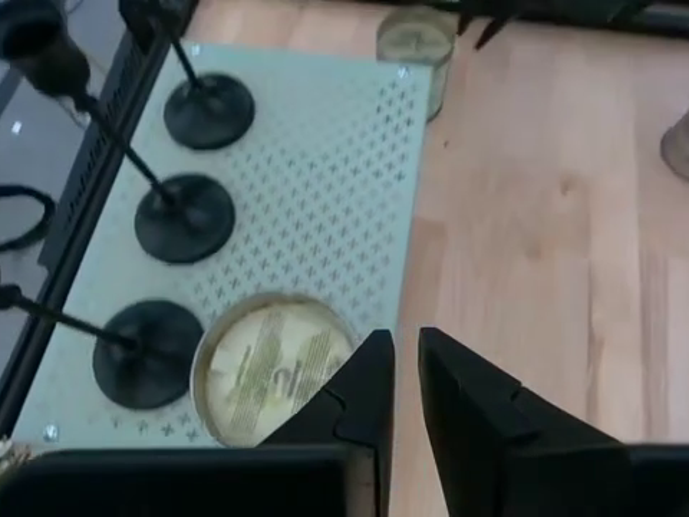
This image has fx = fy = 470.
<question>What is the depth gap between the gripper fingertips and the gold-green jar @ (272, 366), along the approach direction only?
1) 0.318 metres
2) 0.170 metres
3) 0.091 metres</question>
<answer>3</answer>
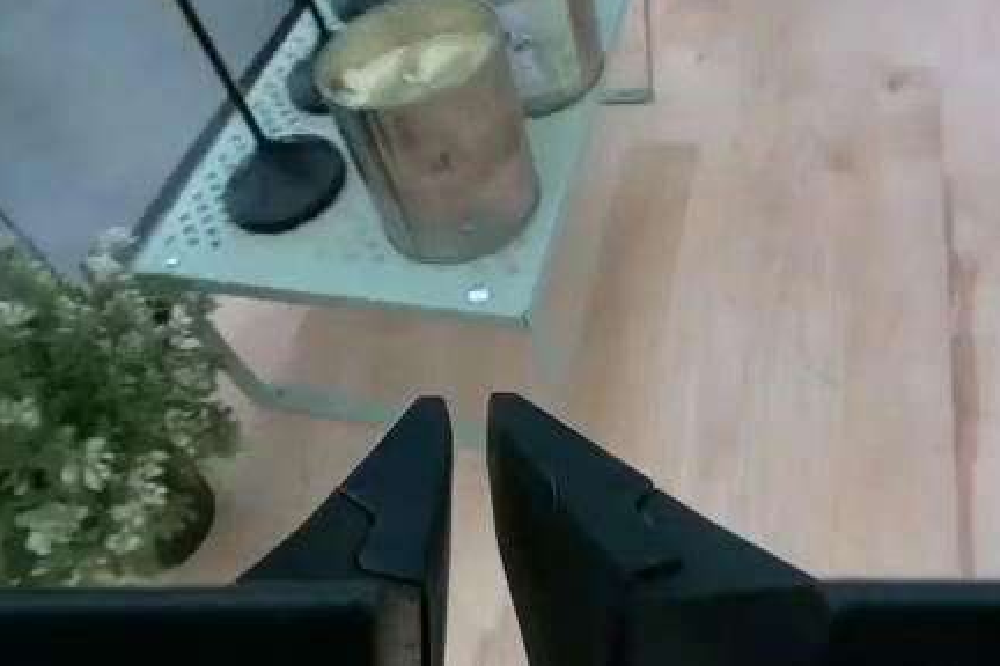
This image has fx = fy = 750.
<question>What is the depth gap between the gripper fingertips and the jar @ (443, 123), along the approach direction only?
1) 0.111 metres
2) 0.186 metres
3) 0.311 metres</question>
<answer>2</answer>
